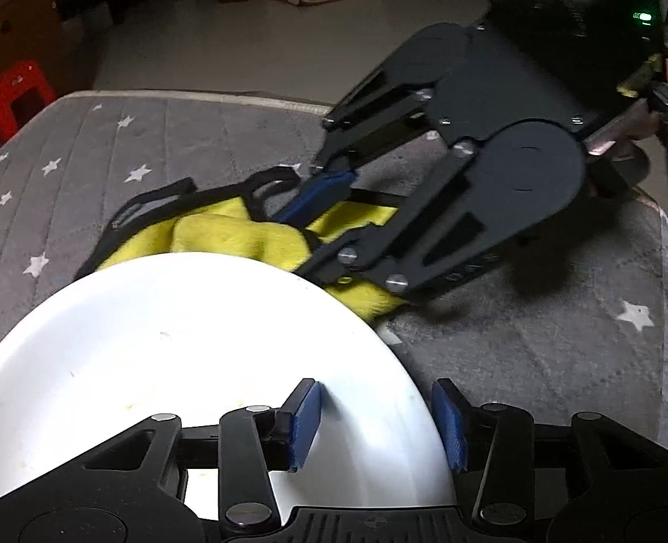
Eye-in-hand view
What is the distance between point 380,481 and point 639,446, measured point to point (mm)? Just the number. 84
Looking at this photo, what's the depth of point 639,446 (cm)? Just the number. 6.8
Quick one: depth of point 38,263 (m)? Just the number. 0.266
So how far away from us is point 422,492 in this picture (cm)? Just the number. 11.6
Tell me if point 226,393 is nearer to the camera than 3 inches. no
